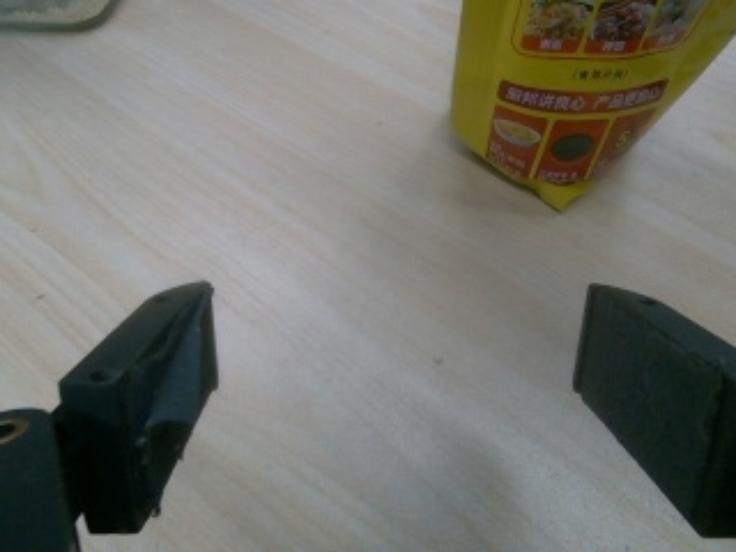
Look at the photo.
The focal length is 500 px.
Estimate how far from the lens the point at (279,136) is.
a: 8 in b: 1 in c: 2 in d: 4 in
a
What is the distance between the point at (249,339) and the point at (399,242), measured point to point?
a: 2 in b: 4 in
a
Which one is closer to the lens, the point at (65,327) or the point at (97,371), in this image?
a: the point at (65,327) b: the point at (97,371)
b
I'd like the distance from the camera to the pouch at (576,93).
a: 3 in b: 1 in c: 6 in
c
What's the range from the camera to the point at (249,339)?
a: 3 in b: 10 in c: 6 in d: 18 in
c
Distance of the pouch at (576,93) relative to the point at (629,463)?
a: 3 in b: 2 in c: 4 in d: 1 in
c
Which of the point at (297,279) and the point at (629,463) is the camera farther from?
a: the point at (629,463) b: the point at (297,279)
b
